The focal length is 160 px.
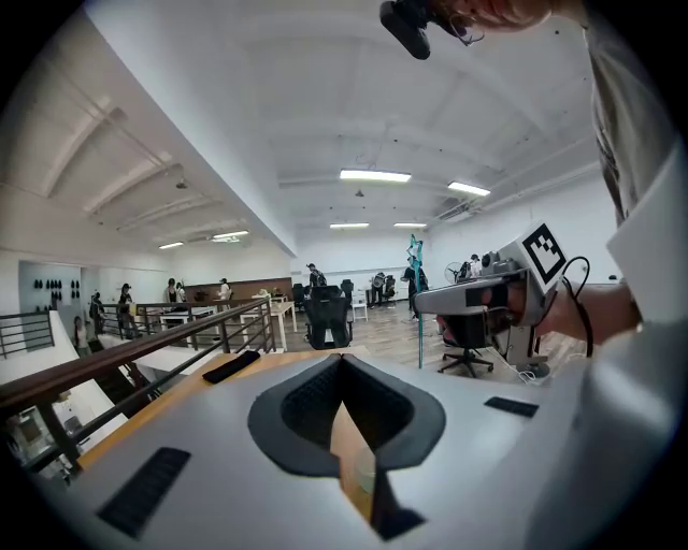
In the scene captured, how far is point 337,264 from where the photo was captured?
229.29 inches

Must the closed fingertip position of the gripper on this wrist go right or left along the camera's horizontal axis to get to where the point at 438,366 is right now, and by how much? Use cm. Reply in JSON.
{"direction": "right", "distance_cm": 119.3}

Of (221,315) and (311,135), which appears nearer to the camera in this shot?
(221,315)

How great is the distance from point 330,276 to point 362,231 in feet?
6.69

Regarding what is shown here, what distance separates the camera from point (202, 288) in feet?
15.89

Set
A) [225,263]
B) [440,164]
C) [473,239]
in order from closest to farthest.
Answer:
[440,164] → [473,239] → [225,263]

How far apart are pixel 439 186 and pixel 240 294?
23.497 feet

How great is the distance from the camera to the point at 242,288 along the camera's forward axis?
537.8cm

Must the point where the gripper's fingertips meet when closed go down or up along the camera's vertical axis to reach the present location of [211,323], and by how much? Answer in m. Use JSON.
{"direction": "down", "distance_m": 0.305}

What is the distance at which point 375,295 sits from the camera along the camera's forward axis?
578.9cm

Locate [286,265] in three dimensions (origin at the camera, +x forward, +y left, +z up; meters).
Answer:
(5.696, 2.019, 0.345)

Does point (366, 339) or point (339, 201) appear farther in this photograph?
point (339, 201)

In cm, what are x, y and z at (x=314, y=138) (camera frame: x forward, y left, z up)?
(221.3, 46.3, 230.1)

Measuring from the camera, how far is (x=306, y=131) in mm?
2068

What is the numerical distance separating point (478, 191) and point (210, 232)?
7717mm

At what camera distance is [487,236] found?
3.58 m

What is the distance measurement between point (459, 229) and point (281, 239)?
17.578 ft

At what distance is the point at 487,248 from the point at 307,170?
502.0cm

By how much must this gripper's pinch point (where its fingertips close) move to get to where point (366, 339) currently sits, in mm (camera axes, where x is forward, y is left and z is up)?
(2900, -455, -1207)

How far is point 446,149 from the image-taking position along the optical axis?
2.40 meters

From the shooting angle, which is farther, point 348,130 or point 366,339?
point 366,339

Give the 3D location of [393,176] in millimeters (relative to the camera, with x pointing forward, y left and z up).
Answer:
(2318, -835, 1596)

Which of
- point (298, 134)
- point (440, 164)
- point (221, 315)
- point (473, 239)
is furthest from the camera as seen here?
point (473, 239)

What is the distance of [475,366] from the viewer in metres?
1.48

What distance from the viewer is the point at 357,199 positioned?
167.61 inches

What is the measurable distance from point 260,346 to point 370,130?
3709 mm

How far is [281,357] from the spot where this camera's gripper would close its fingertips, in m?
1.00
